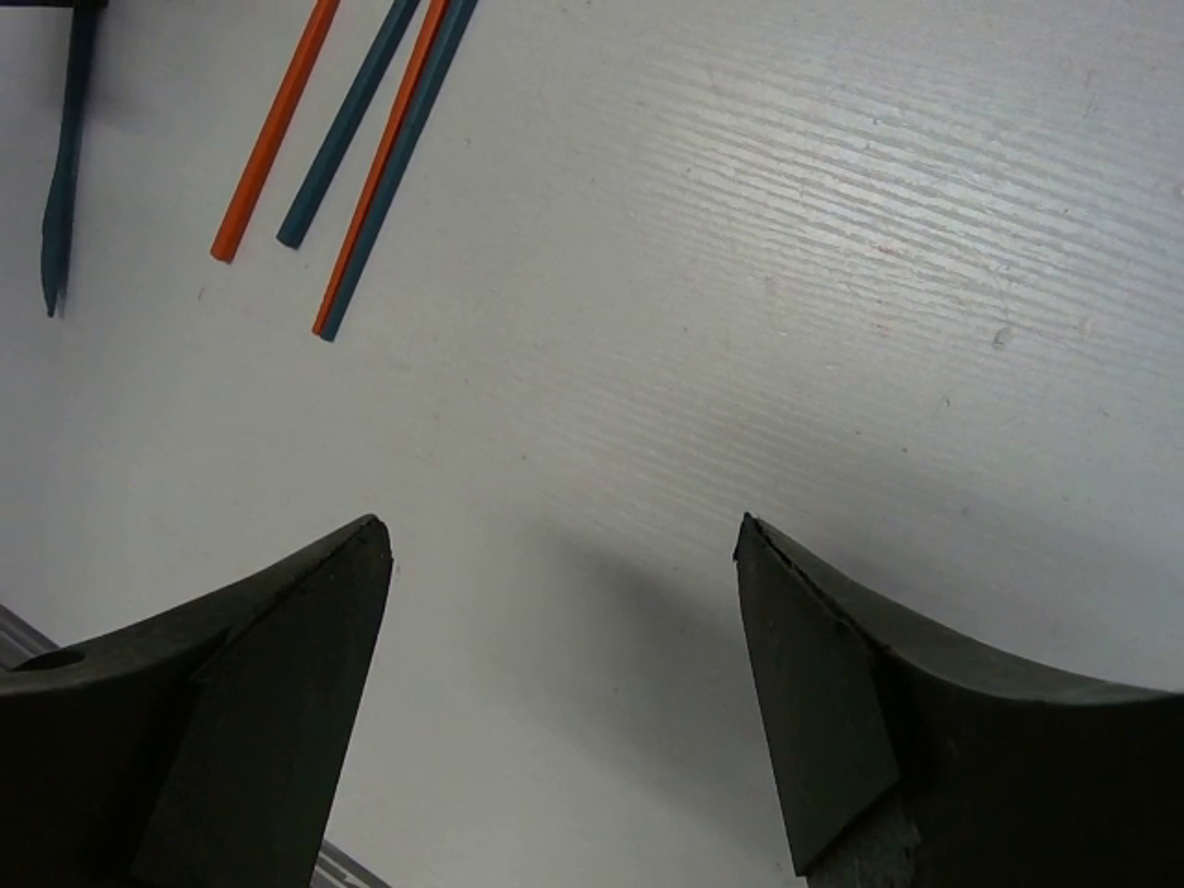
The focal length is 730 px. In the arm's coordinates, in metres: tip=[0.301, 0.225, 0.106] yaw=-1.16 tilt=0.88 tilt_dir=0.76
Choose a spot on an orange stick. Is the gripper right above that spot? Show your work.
Orange stick: pixel (315, 36)
Spot straight below the gripper: (681, 486)
Offset right in the image ≈ -0.138 m
Offset up in the image ≈ 0.159 m
Image right, in the arm's axes = (cos(yaw), sin(yaw)) = (cos(-1.16), sin(-1.16)) = (0.399, -0.917)
Image up, in the arm's axes = (-sin(yaw), cos(yaw)) = (0.917, 0.399)
Move = offset right × image right + offset up × image up = -0.138 × (0.399, -0.917) + 0.159 × (0.917, 0.399) = (0.091, 0.190) m
Goal = tip + move = (0.301, 0.225) + (0.091, 0.190) = (0.392, 0.415) m
Distance to move = √(0.091² + 0.190²) = 0.211 m
Lined up (within 0.02 m)? 0.211 ≥ 0.02, so no
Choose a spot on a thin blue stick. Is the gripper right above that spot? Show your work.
Thin blue stick: pixel (298, 221)
Spot straight below the gripper: (681, 486)
Offset right in the image ≈ -0.148 m
Offset up in the image ≈ 0.094 m
Image right, in the arm's axes = (cos(yaw), sin(yaw)) = (cos(-1.16), sin(-1.16)) = (0.399, -0.917)
Image up, in the arm's axes = (-sin(yaw), cos(yaw)) = (0.917, 0.399)
Move = offset right × image right + offset up × image up = -0.148 × (0.399, -0.917) + 0.094 × (0.917, 0.399) = (0.027, 0.173) m
Goal = tip + move = (0.301, 0.225) + (0.027, 0.173) = (0.328, 0.398) m
Distance to move = √(0.027² + 0.173²) = 0.175 m
Lined up (within 0.02 m)? 0.175 ≥ 0.02, so no
